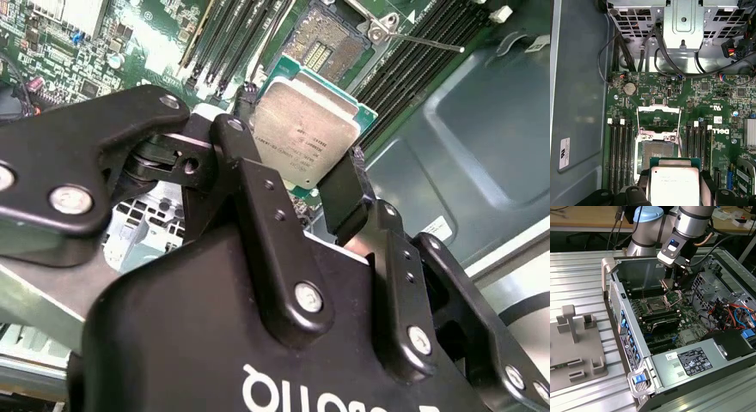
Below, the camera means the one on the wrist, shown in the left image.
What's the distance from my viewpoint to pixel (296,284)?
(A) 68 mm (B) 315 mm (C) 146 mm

A

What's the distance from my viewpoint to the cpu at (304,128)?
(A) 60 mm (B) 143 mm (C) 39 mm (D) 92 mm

B

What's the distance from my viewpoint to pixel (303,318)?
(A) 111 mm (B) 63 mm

B

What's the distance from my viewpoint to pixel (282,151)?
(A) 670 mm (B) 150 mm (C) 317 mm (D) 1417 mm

B

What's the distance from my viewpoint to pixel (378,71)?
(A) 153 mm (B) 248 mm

B

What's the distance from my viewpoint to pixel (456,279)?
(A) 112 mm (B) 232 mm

A

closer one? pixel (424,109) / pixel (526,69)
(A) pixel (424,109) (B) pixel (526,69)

B

